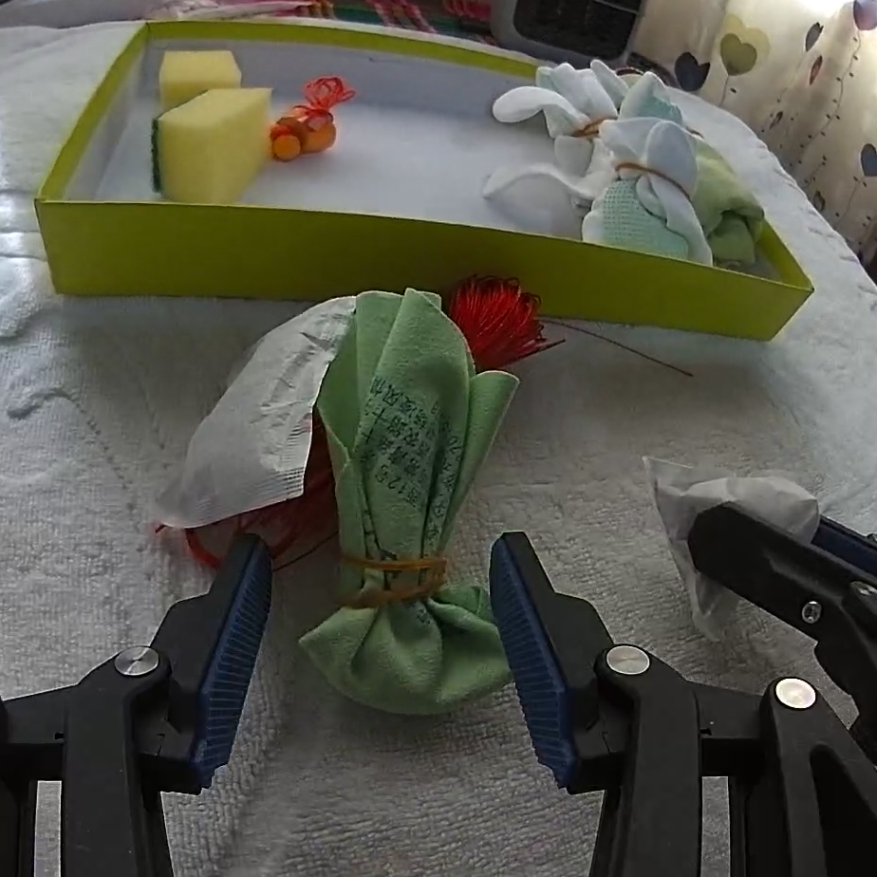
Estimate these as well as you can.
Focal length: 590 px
**Question:** If this photo were rotated a quarter turn anticlockwise, which part would the white packet at (x=249, y=453) end up in, top or bottom?
**Answer:** Bottom

**Question:** With 12 o'clock as straight ahead, which is closer to the direction of the white packet at (x=249, y=453) for a viewer at the camera looking where it looks: 3 o'clock or 9 o'clock?
**Answer:** 9 o'clock

